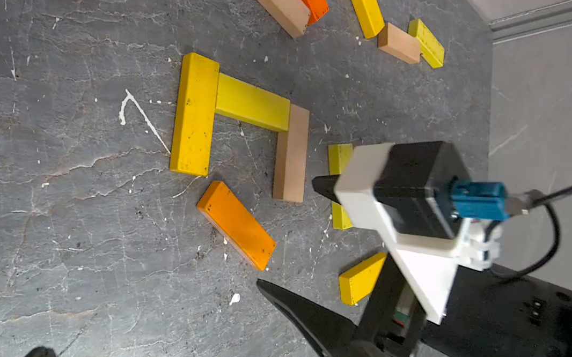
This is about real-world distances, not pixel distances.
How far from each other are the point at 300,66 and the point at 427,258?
0.240 meters

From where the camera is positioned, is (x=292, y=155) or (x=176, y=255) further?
(x=292, y=155)

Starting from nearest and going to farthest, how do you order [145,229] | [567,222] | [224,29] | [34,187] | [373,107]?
1. [34,187]
2. [145,229]
3. [224,29]
4. [373,107]
5. [567,222]

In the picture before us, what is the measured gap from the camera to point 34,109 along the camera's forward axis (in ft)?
0.649

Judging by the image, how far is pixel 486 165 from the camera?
80.4 centimetres

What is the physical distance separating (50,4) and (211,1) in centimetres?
13.8

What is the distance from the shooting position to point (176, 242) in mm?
278

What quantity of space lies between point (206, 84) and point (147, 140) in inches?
2.54

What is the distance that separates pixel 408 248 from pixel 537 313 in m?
0.069

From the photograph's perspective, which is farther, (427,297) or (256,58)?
(256,58)

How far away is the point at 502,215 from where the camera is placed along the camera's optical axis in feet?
0.677

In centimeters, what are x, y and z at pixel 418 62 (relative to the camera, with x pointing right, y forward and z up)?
(18.8, 59.7, 16.4)

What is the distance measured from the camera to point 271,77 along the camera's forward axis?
360mm

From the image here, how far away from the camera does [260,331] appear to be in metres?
0.348

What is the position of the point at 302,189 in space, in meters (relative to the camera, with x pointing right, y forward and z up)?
(0.012, 0.372, -0.010)

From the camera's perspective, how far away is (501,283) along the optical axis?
0.228 metres

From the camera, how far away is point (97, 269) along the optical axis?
9.04 inches

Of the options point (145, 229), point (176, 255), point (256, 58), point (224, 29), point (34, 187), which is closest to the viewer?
point (34, 187)

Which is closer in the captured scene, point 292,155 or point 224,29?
point 224,29

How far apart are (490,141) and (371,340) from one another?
2.509 feet

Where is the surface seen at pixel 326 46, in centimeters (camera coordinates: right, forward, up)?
(4.1, 42.7, 14.1)

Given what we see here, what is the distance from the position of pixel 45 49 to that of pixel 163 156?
108 mm

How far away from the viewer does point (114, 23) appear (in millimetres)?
237
